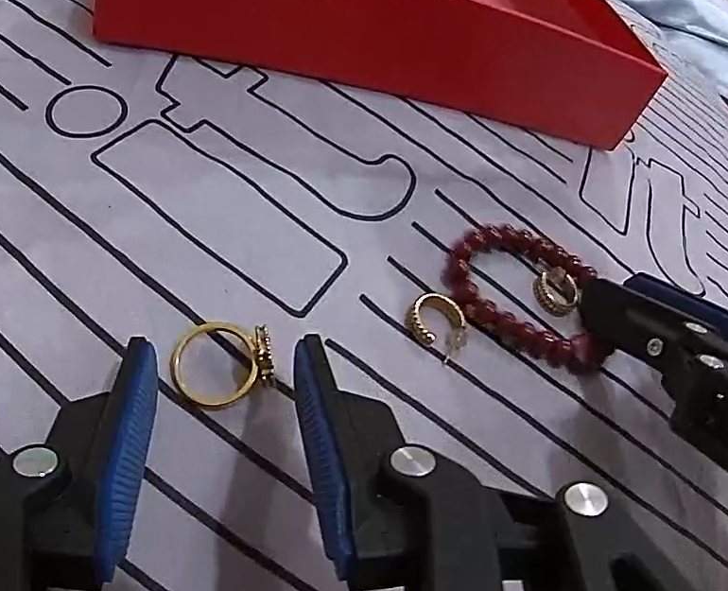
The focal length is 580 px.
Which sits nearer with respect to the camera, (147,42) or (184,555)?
(184,555)

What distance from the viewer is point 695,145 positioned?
0.326 m

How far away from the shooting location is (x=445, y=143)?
215 mm

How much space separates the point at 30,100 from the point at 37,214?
0.046m

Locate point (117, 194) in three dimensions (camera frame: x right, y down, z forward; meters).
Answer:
(-0.066, -0.027, 0.146)

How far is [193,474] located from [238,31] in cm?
14.4

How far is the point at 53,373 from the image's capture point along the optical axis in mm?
115

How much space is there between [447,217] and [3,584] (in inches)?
6.57

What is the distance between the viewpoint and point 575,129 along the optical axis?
0.245m

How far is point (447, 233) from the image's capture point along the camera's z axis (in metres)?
0.189

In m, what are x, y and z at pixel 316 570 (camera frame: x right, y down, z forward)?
(-0.007, 0.060, 0.117)

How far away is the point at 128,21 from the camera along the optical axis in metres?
0.169

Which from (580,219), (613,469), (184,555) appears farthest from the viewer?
(580,219)

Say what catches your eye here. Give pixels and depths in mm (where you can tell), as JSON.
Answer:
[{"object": "gold ring", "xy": [216, 364]}, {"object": "gold hoop earring", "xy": [434, 319]}, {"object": "red tray", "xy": [365, 50], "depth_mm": 196}, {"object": "dark red bead bracelet", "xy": [506, 289]}]

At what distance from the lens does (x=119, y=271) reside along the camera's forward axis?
0.443 feet

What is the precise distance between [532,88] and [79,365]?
19.5 centimetres

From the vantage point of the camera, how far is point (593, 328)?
177 millimetres

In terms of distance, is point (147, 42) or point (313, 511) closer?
point (313, 511)
